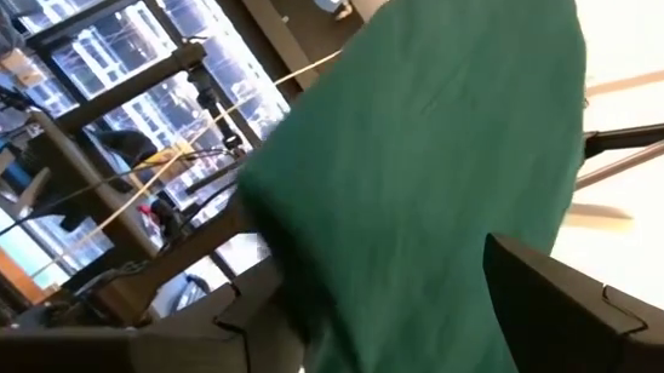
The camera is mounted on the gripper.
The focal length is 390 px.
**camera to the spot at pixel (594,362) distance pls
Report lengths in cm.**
5.9 centimetres

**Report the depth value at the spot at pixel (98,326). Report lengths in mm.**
607 millimetres

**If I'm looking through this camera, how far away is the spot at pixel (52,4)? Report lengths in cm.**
287.0 centimetres

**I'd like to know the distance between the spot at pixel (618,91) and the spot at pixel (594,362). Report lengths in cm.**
303.0 centimetres

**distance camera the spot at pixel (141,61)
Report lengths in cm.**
312.7 centimetres

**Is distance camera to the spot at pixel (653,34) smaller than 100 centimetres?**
no

